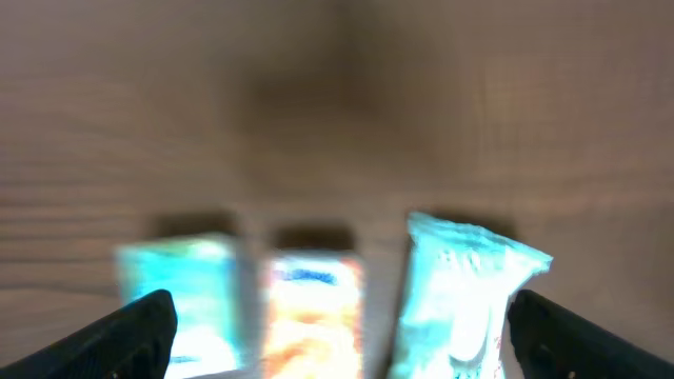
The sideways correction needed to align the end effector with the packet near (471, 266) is 0.075 m right.
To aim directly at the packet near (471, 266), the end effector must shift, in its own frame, down.
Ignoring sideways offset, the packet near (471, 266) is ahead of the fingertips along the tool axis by 0.084 m.
